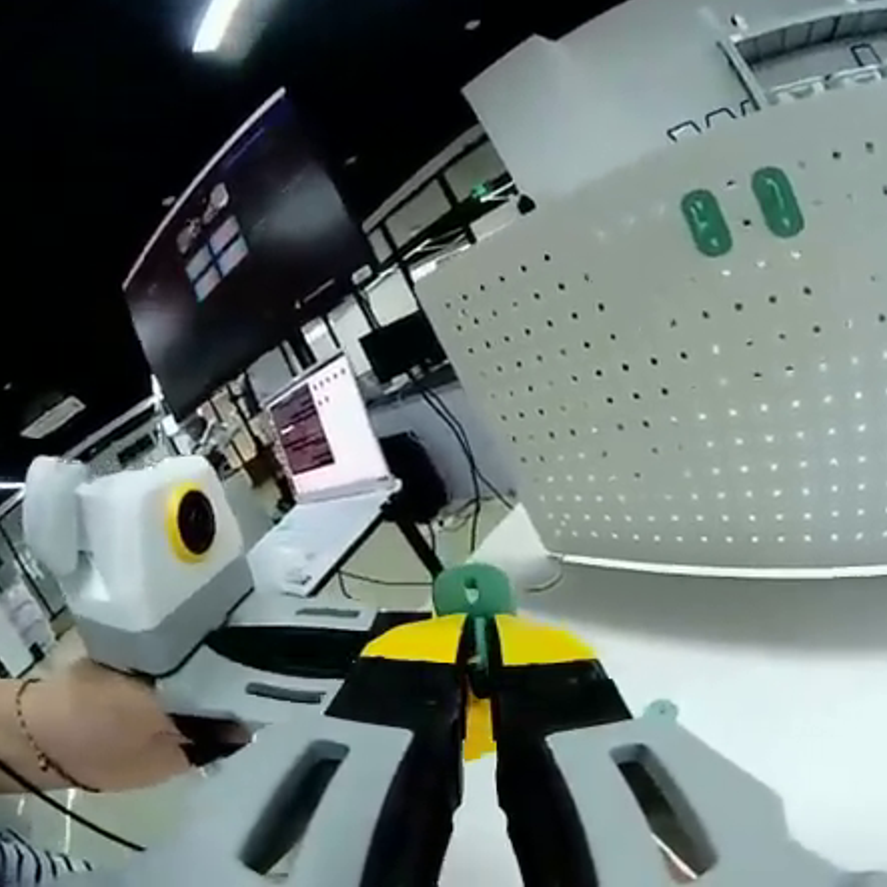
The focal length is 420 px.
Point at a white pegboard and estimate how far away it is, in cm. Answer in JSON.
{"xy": [761, 385], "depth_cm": 25.1}
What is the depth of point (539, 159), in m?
2.371
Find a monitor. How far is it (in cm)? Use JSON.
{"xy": [405, 345], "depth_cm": 287.6}
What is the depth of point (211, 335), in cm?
63.5
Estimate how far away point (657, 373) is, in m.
0.306
